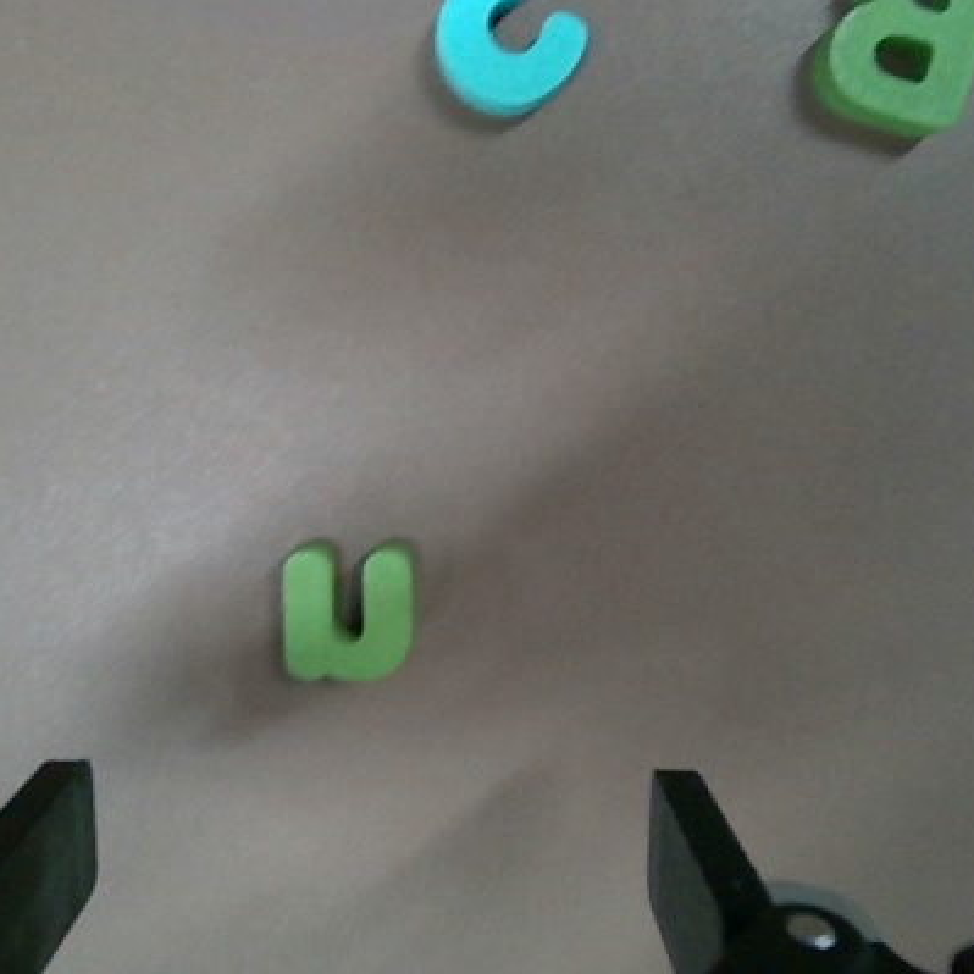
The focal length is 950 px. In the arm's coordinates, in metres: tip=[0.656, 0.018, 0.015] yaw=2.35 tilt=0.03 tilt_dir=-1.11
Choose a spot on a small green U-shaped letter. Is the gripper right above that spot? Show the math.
Small green U-shaped letter: at (352, 657)
Where the gripper would land: (381, 770)
Offset right in the image ≈ -0.004 m
Offset up in the image ≈ 0.025 m
Image right, in the arm's axes = (cos(yaw), sin(yaw)) = (cos(2.35), sin(2.35)) = (-0.703, 0.711)
Image up, in the arm's axes = (-sin(yaw), cos(yaw)) = (-0.711, -0.703)
Move = offset right × image right + offset up × image up = -0.004 × (-0.703, 0.711) + 0.025 × (-0.711, -0.703) = (-0.015, -0.020) m
Target = tip + move = (0.656, 0.018) + (-0.015, -0.020) = (0.641, -0.002) m
Length of the move = √((-0.015)² + (-0.020)²) = 0.025 m
Lined up (within 0.02 m)? 0.025 ≥ 0.02, so no
